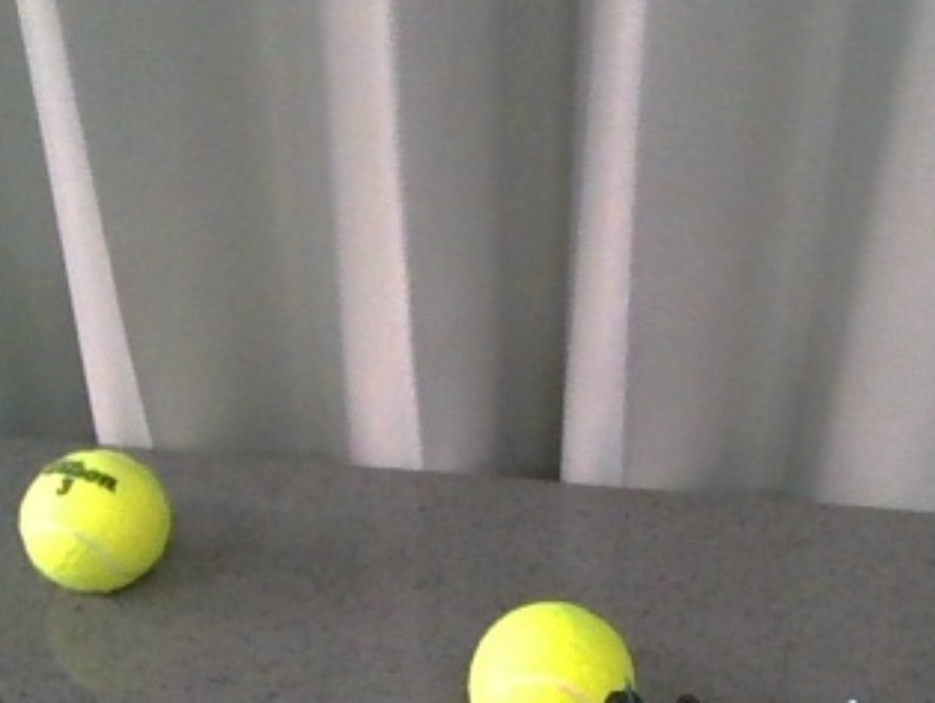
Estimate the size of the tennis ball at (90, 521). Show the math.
Physical span ≈ 6.7 cm
Edges: (19, 521), (168, 521)
Span in the image = 168 - 19 = 149 px
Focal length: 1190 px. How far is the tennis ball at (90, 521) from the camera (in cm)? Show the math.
Depth = focal length * physical span / span in the image = 1190 * 6.7 / 149 = 53.5 cm
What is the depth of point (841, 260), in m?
0.64
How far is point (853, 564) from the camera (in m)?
0.62
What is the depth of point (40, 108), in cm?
58.2
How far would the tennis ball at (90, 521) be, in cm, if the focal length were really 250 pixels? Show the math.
Depth = focal length * physical span / span in the image = 250 * 6.7 / 149 = 11.2 cm
